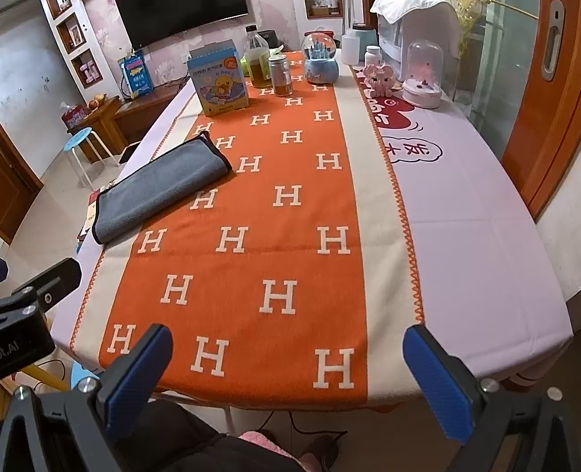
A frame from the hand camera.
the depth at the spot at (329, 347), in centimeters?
Looks like 29 cm.
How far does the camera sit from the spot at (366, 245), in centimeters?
It's roughly 37 cm from the lens.
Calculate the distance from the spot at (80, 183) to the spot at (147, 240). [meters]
That's roughly 2.50 m.
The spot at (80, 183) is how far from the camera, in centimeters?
Its depth is about 207 cm.
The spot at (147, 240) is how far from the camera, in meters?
I'd estimate 0.43 m.
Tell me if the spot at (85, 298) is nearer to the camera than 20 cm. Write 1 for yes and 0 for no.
0
